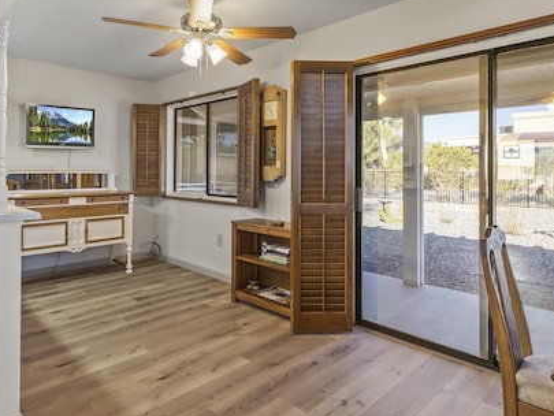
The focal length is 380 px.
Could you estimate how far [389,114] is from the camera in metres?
3.08

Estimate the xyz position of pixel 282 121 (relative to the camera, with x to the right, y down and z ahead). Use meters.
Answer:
(0.03, -0.83, 3.57)

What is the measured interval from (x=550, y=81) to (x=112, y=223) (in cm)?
408

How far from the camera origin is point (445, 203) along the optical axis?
288cm

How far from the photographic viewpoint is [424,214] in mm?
2986

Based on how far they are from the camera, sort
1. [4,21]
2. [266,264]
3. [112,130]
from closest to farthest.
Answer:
[4,21] → [266,264] → [112,130]

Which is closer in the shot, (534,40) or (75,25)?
(534,40)

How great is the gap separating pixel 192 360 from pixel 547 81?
9.10 feet

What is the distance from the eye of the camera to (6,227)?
1646mm

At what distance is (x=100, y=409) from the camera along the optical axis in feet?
6.38

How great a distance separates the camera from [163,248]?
5030 millimetres

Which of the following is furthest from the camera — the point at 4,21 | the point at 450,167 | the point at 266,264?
the point at 266,264

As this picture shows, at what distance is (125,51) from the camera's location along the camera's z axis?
3.66 metres

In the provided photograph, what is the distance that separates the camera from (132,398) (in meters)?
2.06

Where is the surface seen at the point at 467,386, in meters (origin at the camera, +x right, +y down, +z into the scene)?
(1.07, 1.02, 2.48)

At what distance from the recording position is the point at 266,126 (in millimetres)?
3730

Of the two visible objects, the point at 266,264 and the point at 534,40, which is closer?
the point at 534,40

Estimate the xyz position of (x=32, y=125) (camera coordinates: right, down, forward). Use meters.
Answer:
(-2.77, -0.93, 3.88)

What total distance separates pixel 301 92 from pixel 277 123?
0.68 m

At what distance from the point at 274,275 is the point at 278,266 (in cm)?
39

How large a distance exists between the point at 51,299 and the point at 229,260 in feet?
5.96

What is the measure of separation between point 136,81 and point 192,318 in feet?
11.0

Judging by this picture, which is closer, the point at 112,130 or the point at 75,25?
the point at 75,25
